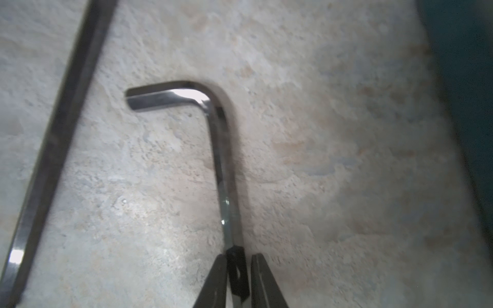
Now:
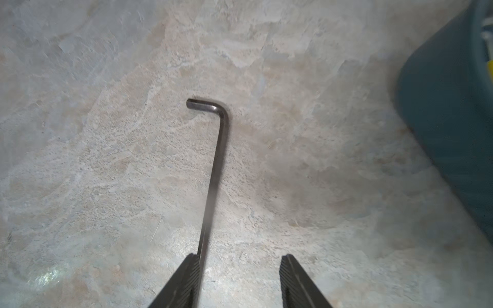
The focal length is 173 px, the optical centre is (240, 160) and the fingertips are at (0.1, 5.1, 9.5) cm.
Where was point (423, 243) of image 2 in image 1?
[397, 231]
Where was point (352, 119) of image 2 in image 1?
[341, 10]
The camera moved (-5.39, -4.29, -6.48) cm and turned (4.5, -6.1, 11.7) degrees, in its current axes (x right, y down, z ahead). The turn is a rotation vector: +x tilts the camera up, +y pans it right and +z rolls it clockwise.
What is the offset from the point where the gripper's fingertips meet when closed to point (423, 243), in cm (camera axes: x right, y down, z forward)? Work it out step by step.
Same point in image 1: (397, 231)
Lens distortion: small
With the camera's turn undone = (397, 231) rotated by (-4.5, 6.1, -11.7) degrees = (455, 216)
Parallax in x = 455 − 423 = 32 px
Pixels from centre = 455 − 240 = 215 px
Depth = (focal length × move right − pixels from centre × move ahead) / parallax = (173 × (-5.39) − 215 × (-6.48)) / 32 = (-932.47 − (-1393.2)) / 32 = 460.73 / 32 = 14.4 cm
Right of the camera ≈ 15.3 cm
Down from the camera ≈ 6.4 cm
From the fingertips = (right, down, depth) − fingertips = (15.3, 6.4, 14.4) − (0.1, 5.1, 9.5) = (15.2, 1.3, 4.9) cm
Would the fingertips close on that exact spot? no
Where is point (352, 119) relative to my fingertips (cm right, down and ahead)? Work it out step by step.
Same point in image 1: (341, 10)
Lens distortion: small
With the camera's turn undone = (341, 10) rotated by (-4.5, 6.1, -11.7) degrees = (327, 6)
Parallax in y = 6 − 119 = -113 px
Pixels from centre = 6 − 160 = -154 px
Depth = (focal length × move down − pixels from centre × move ahead) / parallax = (173 × (-4.29) − (-154) × (-6.48)) / (-113) = (-742.17 − 997.92) / (-113) = -1740.09 / (-113) = 15.4 cm
Right of the camera ≈ 10.0 cm
Down from the camera ≈ -3.4 cm
From the fingertips = (right, down, depth) − fingertips = (10.0, -3.4, 15.4) − (0.1, 5.1, 9.5) = (9.9, -8.5, 5.9) cm
Would the fingertips close on that exact spot? no
